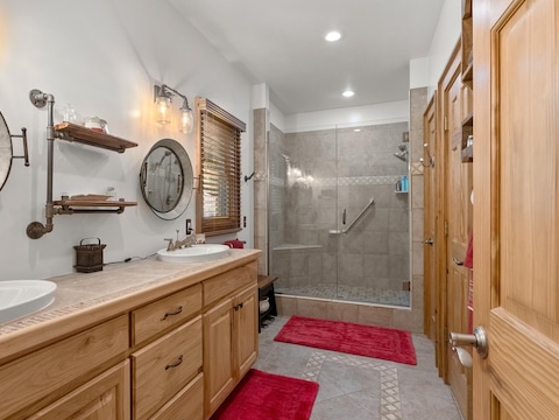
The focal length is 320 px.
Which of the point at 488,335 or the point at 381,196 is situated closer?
the point at 488,335

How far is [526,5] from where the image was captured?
0.61m

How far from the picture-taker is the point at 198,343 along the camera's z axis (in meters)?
1.57

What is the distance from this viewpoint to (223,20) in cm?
238

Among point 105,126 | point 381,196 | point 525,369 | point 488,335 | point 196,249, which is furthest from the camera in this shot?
point 381,196

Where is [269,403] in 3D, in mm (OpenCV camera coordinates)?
(-67, 1189, 1981)

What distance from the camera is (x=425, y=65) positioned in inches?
120

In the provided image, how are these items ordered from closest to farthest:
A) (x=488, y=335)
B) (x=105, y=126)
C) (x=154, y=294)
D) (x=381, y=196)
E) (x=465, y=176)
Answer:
(x=488, y=335) < (x=154, y=294) < (x=105, y=126) < (x=465, y=176) < (x=381, y=196)

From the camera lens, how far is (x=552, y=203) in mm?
533

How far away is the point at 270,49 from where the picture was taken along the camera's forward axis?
9.29 feet

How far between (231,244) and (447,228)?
169 cm

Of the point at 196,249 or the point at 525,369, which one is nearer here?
the point at 525,369

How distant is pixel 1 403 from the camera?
74 cm

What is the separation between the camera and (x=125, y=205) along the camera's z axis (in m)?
1.60

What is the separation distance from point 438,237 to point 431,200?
0.47 m

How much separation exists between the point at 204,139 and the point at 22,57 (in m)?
1.37

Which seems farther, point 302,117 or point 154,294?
point 302,117

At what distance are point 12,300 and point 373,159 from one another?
400cm

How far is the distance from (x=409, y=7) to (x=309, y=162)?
7.72ft

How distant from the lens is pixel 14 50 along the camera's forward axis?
4.07 ft

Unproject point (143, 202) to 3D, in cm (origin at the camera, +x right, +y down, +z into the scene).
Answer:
(-85, -5, 195)

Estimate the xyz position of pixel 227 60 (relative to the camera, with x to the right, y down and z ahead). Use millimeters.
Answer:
(-493, -1402, 2965)

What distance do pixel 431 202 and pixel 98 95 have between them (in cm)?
258
